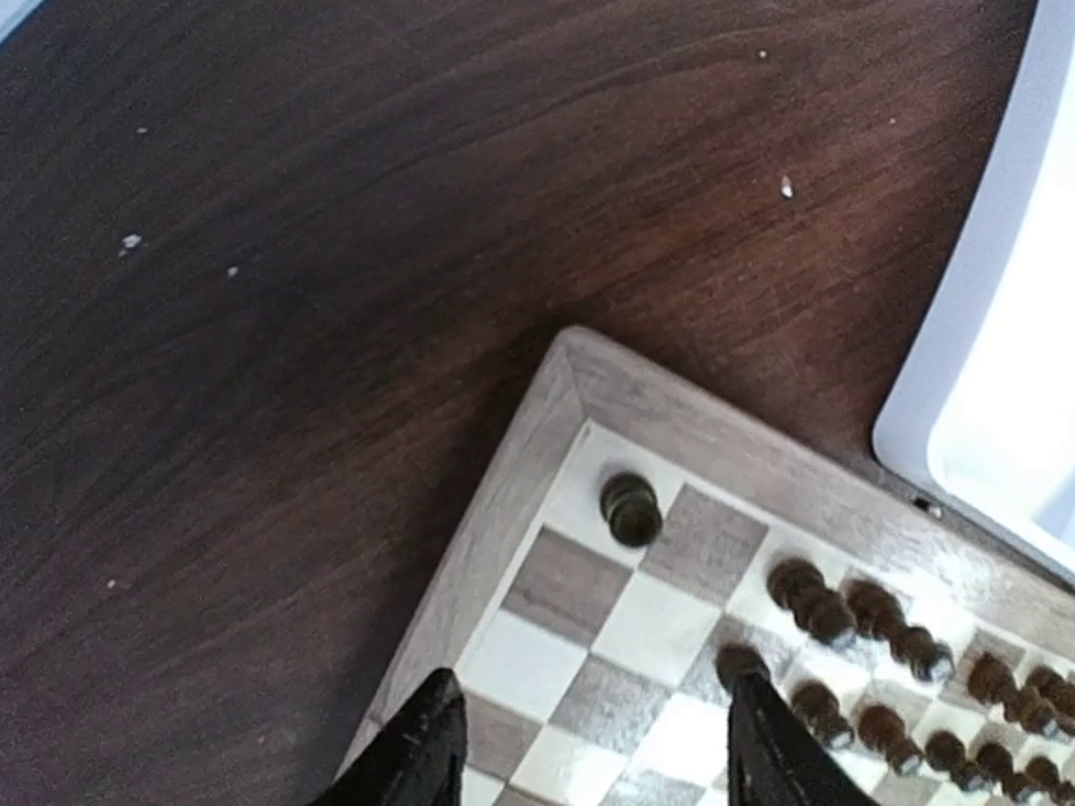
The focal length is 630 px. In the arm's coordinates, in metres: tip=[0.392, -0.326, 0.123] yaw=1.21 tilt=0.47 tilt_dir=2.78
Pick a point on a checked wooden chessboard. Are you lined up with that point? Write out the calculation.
Checked wooden chessboard: at (580, 638)
Spot straight below the gripper: (596, 569)
Gap right in the picture ≈ -0.005 m
Gap up in the picture ≈ -0.022 m
Picture right, in the arm's axes = (cos(yaw), sin(yaw)) = (cos(1.21), sin(1.21)) = (0.353, 0.936)
Picture up, in the arm's axes = (-sin(yaw), cos(yaw)) = (-0.936, 0.353)
Move = gap right * picture right + gap up * picture up = -0.005 * (0.353, 0.936) + (-0.022) * (-0.936, 0.353) = (0.019, -0.012) m
New position = tip + move = (0.392, -0.326) + (0.019, -0.012) = (0.411, -0.338) m
Distance to move = sqrt(0.019^2 + (-0.012)^2) = 0.022 m
Lined up (within 0.02 m)? 0.022 >= 0.02, so no
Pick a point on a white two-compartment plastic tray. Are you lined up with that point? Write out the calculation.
White two-compartment plastic tray: at (1029, 412)
Spot straight below the gripper: (596, 569)
Gap right in the picture ≈ 0.166 m
Gap up in the picture ≈ 0.045 m
Picture right, in the arm's axes = (cos(yaw), sin(yaw)) = (cos(1.21), sin(1.21)) = (0.353, 0.936)
Picture up, in the arm's axes = (-sin(yaw), cos(yaw)) = (-0.936, 0.353)
Move = gap right * picture right + gap up * picture up = 0.166 * (0.353, 0.936) + 0.045 * (-0.936, 0.353) = (0.016, 0.171) m
New position = tip + move = (0.392, -0.326) + (0.016, 0.171) = (0.408, -0.155) m
Distance to move = sqrt(0.016^2 + 0.171^2) = 0.172 m
Lined up (within 0.02 m)? 0.172 >= 0.02, so no
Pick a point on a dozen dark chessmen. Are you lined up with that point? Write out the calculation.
Dozen dark chessmen: at (1049, 707)
Spot straight below the gripper: (596, 569)
Gap right in the picture ≈ 0.144 m
Gap up in the picture ≈ -0.048 m
Picture right, in the arm's axes = (cos(yaw), sin(yaw)) = (cos(1.21), sin(1.21)) = (0.353, 0.936)
Picture up, in the arm's axes = (-sin(yaw), cos(yaw)) = (-0.936, 0.353)
Move = gap right * picture right + gap up * picture up = 0.144 * (0.353, 0.936) + (-0.048) * (-0.936, 0.353) = (0.096, 0.118) m
New position = tip + move = (0.392, -0.326) + (0.096, 0.118) = (0.488, -0.208) m
Distance to move = sqrt(0.096^2 + 0.118^2) = 0.152 m
Lined up (within 0.02 m)? 0.152 >= 0.02, so no
